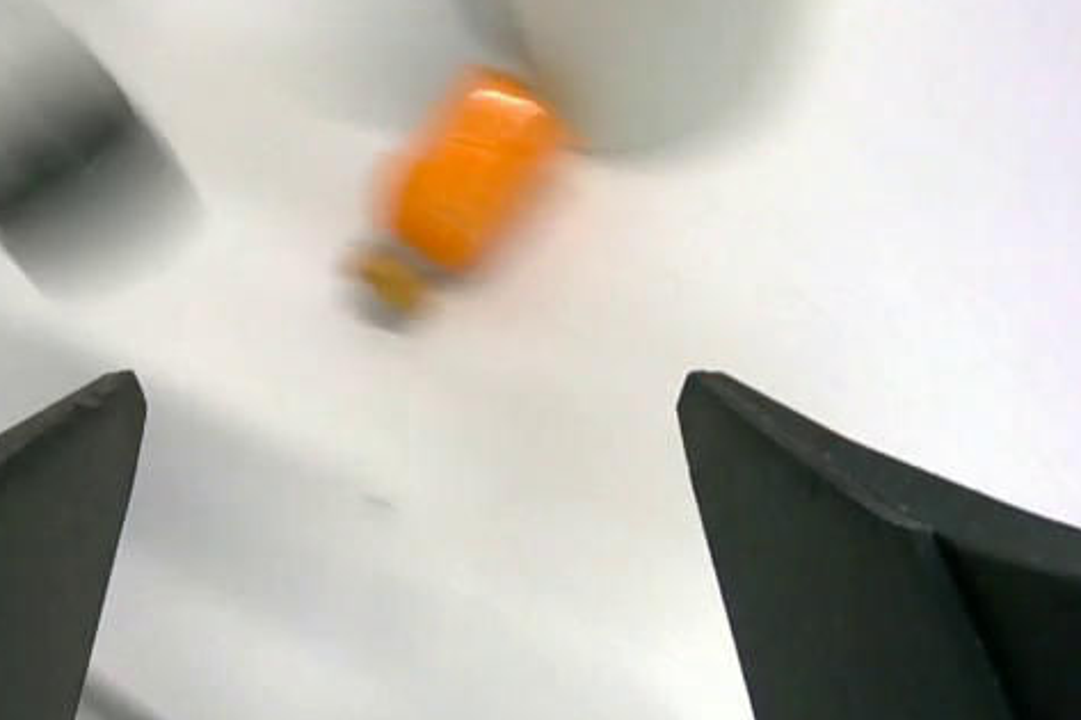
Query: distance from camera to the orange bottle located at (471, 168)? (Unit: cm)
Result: 39.8 cm
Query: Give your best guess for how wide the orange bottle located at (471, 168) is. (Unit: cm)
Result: 5.9 cm
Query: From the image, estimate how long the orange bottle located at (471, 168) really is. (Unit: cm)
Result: 11.3 cm
